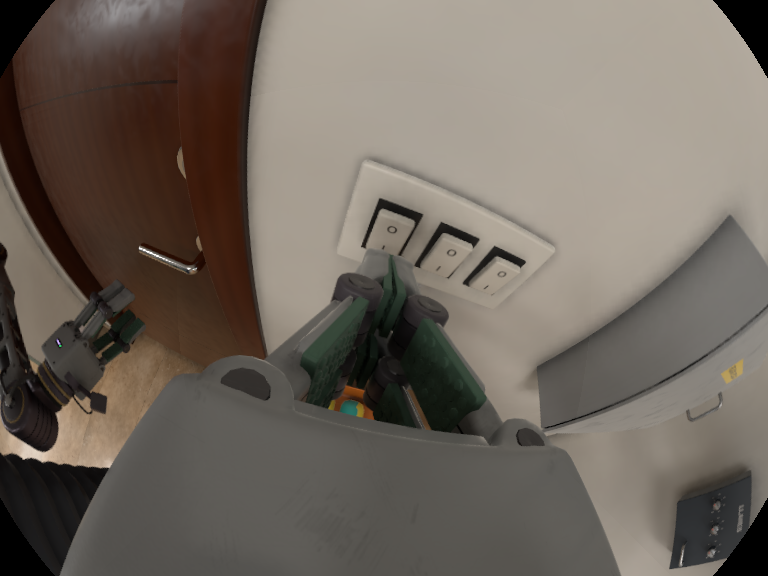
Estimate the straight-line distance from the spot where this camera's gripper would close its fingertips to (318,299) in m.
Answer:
0.14

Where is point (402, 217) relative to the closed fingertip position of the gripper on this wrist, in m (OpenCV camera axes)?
(0.016, -0.052, 0.021)

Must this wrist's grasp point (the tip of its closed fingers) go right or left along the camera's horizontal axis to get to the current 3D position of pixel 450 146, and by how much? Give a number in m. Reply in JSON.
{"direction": "right", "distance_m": 0.040}

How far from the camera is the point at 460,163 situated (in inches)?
5.12

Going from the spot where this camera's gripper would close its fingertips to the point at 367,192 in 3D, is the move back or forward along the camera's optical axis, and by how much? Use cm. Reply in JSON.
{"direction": "forward", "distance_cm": 1.9}

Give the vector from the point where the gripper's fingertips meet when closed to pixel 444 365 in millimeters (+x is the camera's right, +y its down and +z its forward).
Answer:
(21, 10, -62)

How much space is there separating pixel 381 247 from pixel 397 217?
2.8cm

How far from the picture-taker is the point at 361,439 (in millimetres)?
33

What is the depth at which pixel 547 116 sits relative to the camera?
96mm

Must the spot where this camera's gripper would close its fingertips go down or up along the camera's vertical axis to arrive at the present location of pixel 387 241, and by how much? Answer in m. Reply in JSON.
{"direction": "up", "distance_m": 0.040}

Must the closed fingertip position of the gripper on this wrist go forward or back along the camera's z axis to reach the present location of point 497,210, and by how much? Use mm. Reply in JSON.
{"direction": "forward", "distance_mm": 19}

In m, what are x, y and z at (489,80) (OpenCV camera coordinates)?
(0.050, -0.099, 0.091)

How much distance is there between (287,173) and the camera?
151 millimetres

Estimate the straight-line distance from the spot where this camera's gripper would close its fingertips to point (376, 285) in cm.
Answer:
4.2

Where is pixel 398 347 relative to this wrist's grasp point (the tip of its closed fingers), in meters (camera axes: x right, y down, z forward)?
(0.010, 0.010, -0.039)

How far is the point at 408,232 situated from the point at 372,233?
0.91 inches

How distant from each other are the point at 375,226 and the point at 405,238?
0.065 ft

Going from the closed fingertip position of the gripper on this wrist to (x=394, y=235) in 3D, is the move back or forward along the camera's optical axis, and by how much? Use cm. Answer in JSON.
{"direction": "forward", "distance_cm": 3.0}

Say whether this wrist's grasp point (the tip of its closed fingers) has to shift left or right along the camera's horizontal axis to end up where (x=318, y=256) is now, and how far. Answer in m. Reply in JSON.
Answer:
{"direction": "left", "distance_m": 0.048}

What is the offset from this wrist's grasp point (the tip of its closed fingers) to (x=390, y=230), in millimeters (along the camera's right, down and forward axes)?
(9, -45, 27)
